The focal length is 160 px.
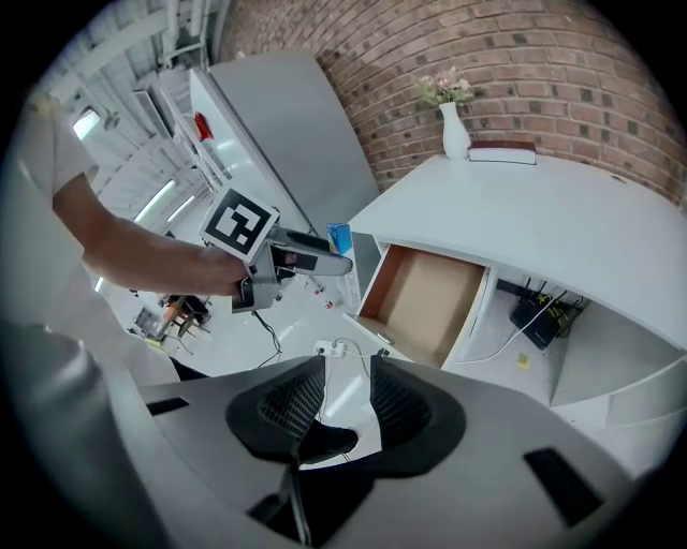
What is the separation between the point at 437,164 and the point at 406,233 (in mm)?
471

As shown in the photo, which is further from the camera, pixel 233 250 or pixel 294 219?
pixel 294 219

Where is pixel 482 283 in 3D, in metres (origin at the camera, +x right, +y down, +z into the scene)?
(0.317, 0.025, 0.311)

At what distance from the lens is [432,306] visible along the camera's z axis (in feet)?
1.537

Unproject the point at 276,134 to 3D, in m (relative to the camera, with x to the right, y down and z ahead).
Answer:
(-0.285, -0.569, 0.517)

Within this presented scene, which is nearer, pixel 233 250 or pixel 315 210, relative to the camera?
pixel 233 250

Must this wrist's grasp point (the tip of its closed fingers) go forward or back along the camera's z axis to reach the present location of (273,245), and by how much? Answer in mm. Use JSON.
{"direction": "forward", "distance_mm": 69}

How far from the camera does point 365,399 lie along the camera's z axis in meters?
0.787

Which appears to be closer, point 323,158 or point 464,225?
point 464,225

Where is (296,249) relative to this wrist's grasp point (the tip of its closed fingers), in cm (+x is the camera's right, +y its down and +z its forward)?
(-5.2, -8.1, 8.3)

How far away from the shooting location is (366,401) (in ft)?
2.548

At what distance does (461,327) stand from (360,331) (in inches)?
31.29

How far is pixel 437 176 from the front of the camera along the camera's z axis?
0.449 meters

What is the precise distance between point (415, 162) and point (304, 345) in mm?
1466

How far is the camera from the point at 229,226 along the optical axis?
0.470 ft

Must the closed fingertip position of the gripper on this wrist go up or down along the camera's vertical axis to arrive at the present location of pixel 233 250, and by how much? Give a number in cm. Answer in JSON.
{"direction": "up", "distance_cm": 7.7}

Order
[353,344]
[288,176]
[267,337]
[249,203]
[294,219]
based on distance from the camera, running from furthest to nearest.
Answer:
1. [267,337]
2. [353,344]
3. [294,219]
4. [288,176]
5. [249,203]

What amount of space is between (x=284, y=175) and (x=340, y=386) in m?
1.188

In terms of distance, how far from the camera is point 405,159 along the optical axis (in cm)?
75.7

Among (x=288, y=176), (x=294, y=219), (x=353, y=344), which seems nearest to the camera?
(x=288, y=176)

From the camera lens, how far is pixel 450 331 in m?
0.404

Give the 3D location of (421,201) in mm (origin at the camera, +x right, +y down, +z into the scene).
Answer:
(197, -188, 382)

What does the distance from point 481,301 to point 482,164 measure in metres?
0.455

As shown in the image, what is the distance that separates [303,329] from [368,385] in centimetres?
73.5

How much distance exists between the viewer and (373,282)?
1.738 feet

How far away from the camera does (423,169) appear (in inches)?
21.12

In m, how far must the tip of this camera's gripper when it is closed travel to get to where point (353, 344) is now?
1.052
